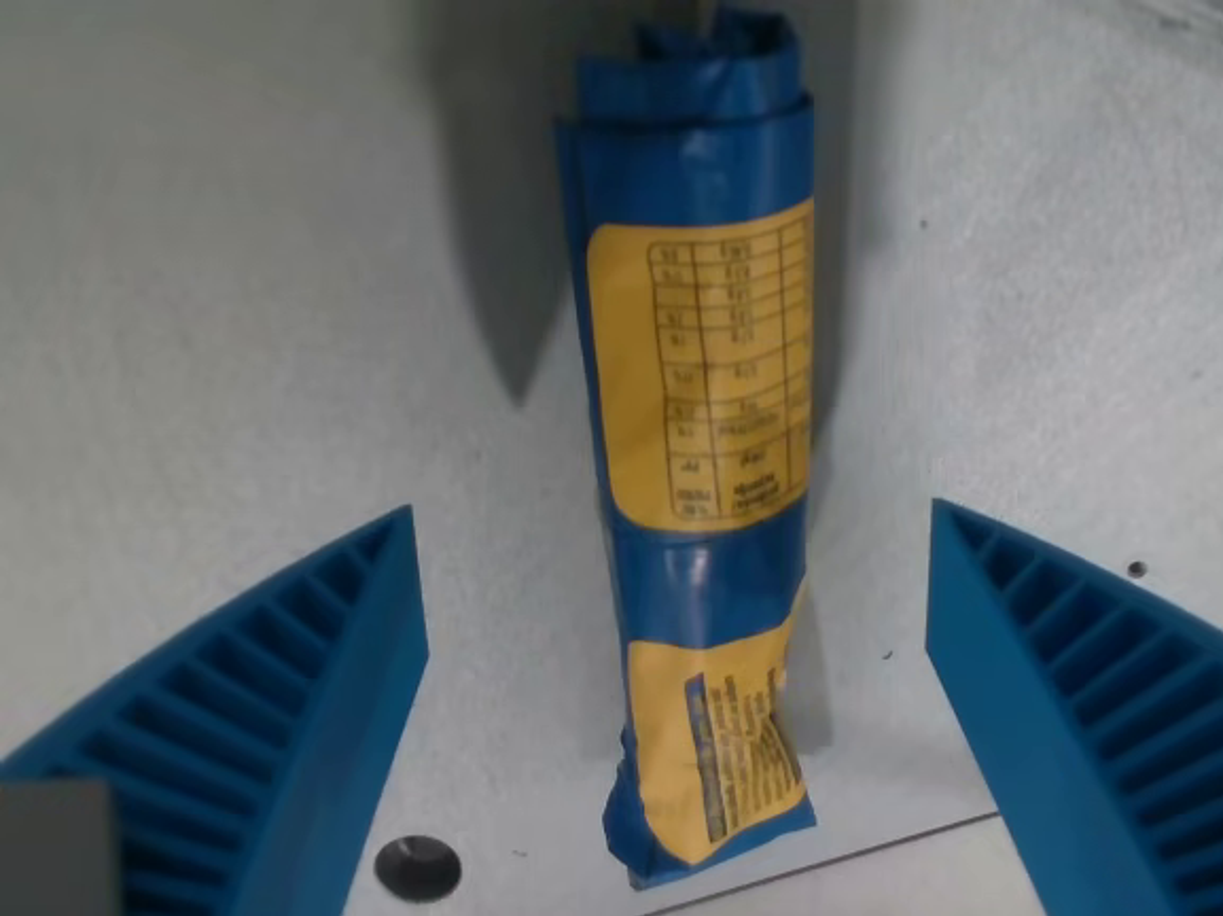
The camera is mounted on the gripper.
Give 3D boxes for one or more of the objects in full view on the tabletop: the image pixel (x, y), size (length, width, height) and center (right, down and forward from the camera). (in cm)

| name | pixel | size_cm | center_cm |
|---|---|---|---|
| blue plastic package | [685, 166] | [14.7, 3.6, 3.4] | [1.4, 0.5, 21.7] |

